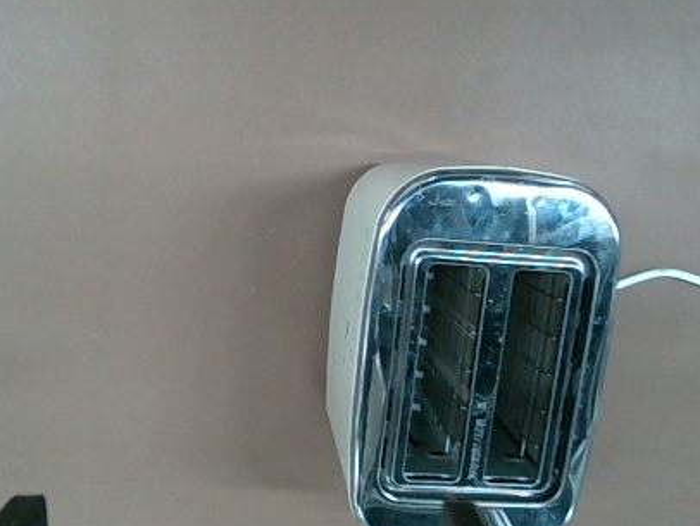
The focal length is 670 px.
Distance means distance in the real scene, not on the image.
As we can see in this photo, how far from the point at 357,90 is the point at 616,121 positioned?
0.224m

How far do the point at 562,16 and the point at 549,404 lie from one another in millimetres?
324

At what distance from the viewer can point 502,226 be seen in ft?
1.308

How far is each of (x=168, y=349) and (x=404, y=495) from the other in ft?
0.819

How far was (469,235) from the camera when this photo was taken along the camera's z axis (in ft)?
1.302

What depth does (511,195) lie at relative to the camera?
397 mm

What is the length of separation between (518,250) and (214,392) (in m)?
0.308

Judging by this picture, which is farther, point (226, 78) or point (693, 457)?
point (693, 457)

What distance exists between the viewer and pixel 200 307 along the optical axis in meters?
0.567

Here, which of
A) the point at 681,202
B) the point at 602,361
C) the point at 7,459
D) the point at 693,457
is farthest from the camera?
the point at 693,457

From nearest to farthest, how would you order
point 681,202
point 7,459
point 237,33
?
1. point 237,33
2. point 7,459
3. point 681,202

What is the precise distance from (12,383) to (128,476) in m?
0.132

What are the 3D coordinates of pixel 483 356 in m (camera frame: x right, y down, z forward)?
(0.081, 0.057, 0.414)

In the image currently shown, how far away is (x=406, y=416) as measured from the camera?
1.382ft

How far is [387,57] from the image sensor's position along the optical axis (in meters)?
0.551

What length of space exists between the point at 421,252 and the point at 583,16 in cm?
30.1

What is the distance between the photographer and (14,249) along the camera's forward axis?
53.6 cm

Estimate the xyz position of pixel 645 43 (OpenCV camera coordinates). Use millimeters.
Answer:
(246, -183, 579)

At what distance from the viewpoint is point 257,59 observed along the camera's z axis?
0.537 meters

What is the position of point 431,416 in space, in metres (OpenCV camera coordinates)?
(0.059, 0.112, 0.491)

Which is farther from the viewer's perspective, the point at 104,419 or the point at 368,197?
the point at 104,419

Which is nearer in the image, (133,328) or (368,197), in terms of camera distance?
(368,197)

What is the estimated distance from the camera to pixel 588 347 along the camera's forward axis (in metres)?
0.424
